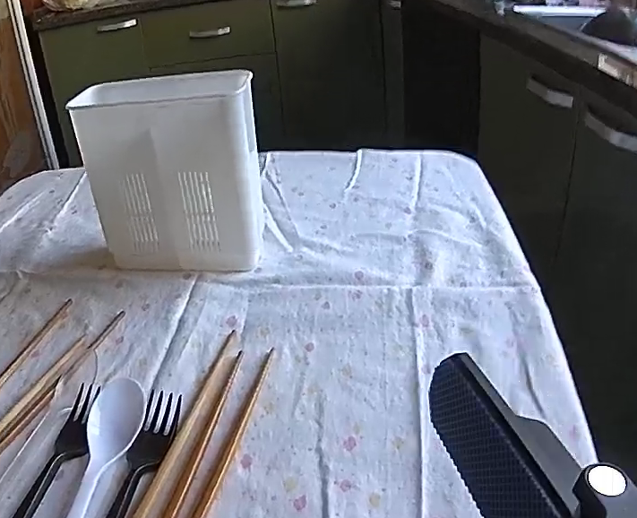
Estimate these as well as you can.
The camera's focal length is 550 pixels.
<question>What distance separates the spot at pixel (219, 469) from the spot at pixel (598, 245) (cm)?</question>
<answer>approx 68.4 centimetres</answer>
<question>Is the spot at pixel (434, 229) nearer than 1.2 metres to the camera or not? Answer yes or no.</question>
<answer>Yes</answer>
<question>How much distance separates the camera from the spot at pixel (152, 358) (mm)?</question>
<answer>Roughly 379 millimetres from the viewpoint.</answer>
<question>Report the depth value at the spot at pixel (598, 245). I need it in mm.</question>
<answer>763 millimetres.</answer>
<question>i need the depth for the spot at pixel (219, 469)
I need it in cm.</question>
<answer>Around 29.6 centimetres.</answer>
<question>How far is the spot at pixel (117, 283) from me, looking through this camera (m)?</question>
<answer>Maybe 0.454 metres.</answer>
